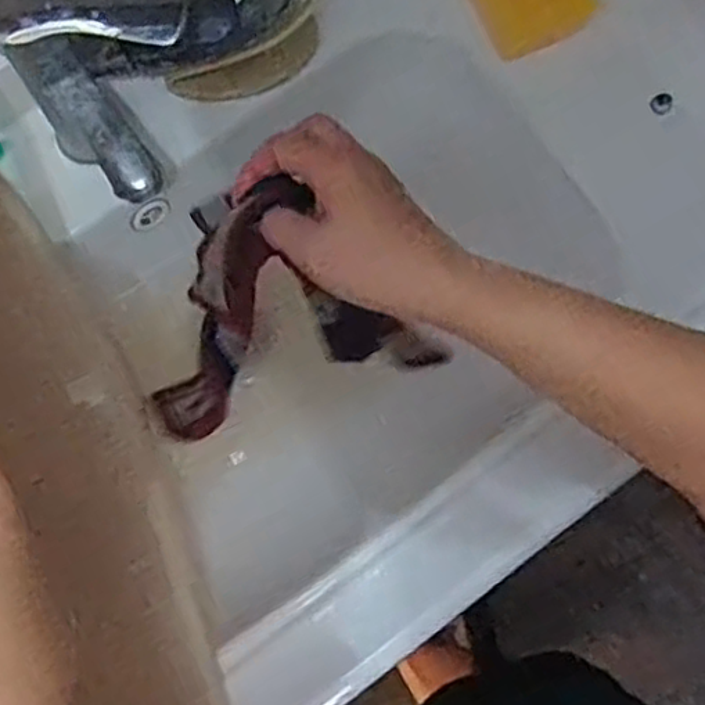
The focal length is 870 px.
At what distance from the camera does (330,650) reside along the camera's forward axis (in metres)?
0.546

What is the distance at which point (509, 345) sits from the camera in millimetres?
426

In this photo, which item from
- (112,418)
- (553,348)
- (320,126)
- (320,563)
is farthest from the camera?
(320,563)

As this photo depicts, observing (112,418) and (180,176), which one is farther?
(180,176)

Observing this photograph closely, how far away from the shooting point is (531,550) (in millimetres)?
548

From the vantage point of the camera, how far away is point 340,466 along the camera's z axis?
618mm

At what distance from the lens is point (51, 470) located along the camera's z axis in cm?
51.3

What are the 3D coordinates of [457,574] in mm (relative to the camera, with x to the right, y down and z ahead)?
(64, 136, 554)

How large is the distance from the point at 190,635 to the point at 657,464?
0.291 meters

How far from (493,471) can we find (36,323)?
0.298m

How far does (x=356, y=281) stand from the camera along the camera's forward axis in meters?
0.446

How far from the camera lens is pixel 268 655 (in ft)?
1.782

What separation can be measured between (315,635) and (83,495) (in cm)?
16.6

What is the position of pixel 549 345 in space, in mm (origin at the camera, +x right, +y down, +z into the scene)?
(92, -4, 418)

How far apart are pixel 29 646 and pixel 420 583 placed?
0.373m

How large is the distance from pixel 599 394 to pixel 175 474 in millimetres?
291

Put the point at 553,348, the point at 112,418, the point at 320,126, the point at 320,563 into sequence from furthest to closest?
the point at 320,563
the point at 112,418
the point at 320,126
the point at 553,348

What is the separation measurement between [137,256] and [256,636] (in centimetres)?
29.0

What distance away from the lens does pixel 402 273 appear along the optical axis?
1.429 ft

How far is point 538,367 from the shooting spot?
0.425 metres

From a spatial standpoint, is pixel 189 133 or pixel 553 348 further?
pixel 189 133

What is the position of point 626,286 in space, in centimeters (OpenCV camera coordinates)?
(18.7, -4.6, 61.5)

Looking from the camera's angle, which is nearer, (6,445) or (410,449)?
(6,445)
